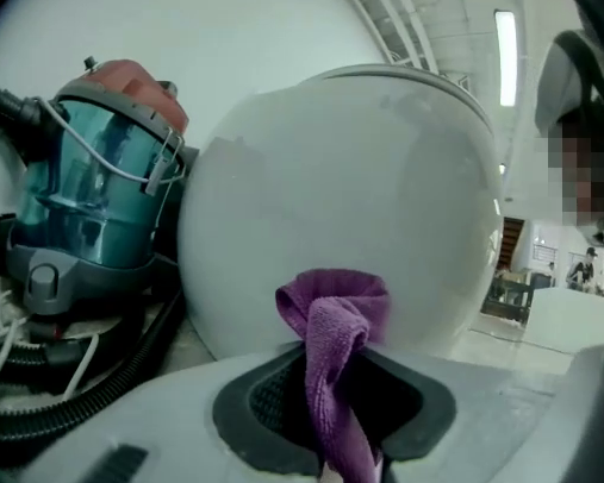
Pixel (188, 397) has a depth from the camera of 4.6 cm.
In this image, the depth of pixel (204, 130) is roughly 63.5 cm.
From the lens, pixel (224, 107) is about 66.1 cm away.
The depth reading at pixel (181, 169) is 36.2 cm.
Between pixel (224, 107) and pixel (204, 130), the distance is 13.8 cm.
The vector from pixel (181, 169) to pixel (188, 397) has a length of 44.4 cm.
